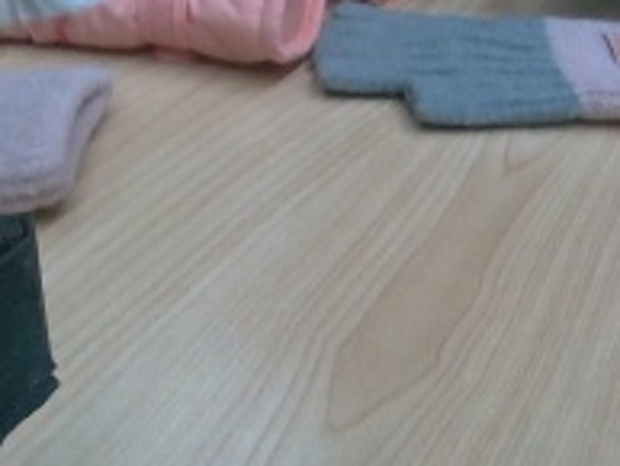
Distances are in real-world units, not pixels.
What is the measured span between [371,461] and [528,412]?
0.040m

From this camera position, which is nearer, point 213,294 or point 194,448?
point 194,448

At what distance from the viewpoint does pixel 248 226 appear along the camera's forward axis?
21.1cm

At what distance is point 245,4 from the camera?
274 millimetres

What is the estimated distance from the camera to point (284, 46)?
0.284 metres

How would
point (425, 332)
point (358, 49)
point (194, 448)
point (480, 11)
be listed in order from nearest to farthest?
point (194, 448), point (425, 332), point (358, 49), point (480, 11)

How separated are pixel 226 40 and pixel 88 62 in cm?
6.4

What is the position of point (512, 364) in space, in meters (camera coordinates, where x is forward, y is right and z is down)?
(0.172, 0.050, 0.032)

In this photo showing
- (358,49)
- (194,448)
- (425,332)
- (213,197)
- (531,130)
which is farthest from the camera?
(358,49)

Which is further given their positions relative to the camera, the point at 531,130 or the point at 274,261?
the point at 531,130

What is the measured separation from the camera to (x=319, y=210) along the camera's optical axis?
219mm

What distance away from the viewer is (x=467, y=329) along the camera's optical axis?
181mm

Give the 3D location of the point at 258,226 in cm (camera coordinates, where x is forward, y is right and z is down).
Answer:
(21.2, -1.5, -0.2)

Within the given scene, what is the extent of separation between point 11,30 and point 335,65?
14.0cm

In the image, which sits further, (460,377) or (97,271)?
(97,271)

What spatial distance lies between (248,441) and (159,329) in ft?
0.134

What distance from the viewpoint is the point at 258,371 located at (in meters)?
0.166

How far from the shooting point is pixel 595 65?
0.286 meters

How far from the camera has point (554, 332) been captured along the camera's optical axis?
18.2cm

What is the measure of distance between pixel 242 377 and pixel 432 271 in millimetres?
66

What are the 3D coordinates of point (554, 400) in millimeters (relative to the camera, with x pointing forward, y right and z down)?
(164, 58, 39)

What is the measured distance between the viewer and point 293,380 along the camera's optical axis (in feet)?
0.540

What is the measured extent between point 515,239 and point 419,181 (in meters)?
0.040
